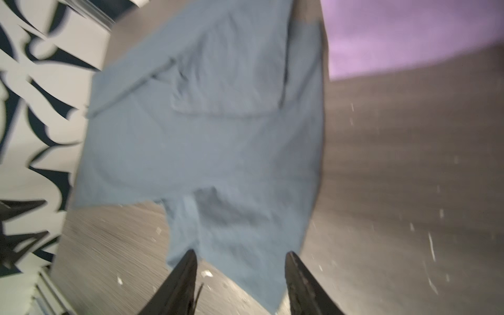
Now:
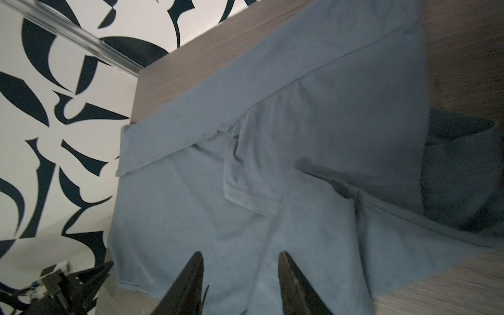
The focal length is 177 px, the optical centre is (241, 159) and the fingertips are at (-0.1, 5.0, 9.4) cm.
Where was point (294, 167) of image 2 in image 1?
[221, 76]
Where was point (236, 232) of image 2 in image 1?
[179, 132]
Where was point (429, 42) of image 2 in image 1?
out of view
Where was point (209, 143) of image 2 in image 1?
[165, 73]
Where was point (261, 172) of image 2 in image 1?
[199, 85]
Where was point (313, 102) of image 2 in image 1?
[237, 27]
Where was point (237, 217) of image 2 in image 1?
[180, 122]
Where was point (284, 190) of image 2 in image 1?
[214, 93]
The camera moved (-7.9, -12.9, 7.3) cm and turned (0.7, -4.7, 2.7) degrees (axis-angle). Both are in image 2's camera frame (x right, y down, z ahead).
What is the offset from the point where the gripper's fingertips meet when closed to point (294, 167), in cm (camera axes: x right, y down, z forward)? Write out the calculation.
In image 1: (221, 76)
Lens distortion: small, but non-square pixels can throw off triangulation
Depth by eye ≈ 21.2 cm
Right of the camera = (x - centre x) * depth / focal length = (294 - 241) * 21.2 / 177 = 6.3 cm
Down from the camera = (y - centre y) * depth / focal length = (167 - 159) * 21.2 / 177 = 1.0 cm
Offset = (right, down, depth) - fingertips = (6.3, 1.0, 21.2) - (-0.1, 5.0, 9.4) = (6.4, -4.0, 11.8) cm
Between the fingers? no
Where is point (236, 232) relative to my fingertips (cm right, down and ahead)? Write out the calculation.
In image 1: (179, 132)
Lens distortion: small, but non-square pixels can throw off triangulation
Depth by eye ≈ 24.3 cm
Right of the camera ≈ -0.7 cm
Down from the camera ≈ 9.4 cm
Offset = (right, down, depth) - fingertips = (-0.7, 9.4, 24.3) - (-0.1, 5.0, 9.4) = (-0.6, 4.4, 14.9) cm
Between the fingers? no
